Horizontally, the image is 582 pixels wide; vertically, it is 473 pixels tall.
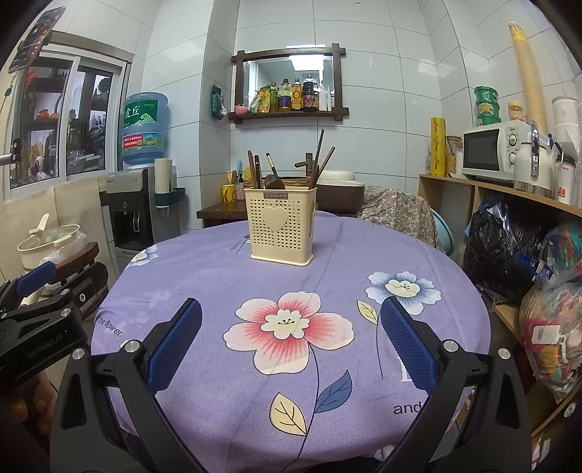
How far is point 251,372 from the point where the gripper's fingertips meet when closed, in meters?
0.137

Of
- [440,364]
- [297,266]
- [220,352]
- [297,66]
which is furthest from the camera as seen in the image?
[297,66]

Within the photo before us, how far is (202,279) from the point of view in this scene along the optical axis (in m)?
0.393

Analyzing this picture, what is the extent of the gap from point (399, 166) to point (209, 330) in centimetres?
142.7

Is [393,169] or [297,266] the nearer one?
[297,266]

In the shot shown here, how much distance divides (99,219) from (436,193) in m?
2.045

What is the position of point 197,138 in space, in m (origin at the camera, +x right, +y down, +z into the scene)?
(-0.493, -0.504, 1.026)

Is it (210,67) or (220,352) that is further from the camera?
(210,67)

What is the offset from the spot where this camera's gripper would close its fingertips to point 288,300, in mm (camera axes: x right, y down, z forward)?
(-5, 65, 209)

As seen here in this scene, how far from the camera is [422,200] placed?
0.908m

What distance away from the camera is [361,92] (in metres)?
1.181

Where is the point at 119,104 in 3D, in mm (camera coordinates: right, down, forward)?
(-1010, -761, 849)

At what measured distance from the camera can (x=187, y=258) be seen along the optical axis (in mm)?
485

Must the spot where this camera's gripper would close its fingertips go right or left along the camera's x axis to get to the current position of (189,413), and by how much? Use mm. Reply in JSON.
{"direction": "left", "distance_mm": 94}

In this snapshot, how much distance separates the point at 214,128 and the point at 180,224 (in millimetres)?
602

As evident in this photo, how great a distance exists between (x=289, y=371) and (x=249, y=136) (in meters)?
1.439

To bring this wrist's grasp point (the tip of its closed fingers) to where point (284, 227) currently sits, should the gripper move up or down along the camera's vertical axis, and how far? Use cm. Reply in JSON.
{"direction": "up", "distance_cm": 5.1}

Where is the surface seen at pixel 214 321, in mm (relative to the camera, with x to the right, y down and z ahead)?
(-107, 120, 281)

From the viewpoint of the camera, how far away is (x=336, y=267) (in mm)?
447

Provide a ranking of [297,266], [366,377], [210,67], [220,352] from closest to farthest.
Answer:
[366,377], [220,352], [297,266], [210,67]

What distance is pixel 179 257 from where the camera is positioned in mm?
485

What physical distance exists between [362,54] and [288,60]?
1.645 feet

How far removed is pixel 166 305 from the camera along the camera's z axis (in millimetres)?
305

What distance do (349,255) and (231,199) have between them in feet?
3.279

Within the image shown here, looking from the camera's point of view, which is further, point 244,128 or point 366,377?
point 244,128

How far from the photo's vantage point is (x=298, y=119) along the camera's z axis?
129.9cm

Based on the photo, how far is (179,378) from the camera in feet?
0.589
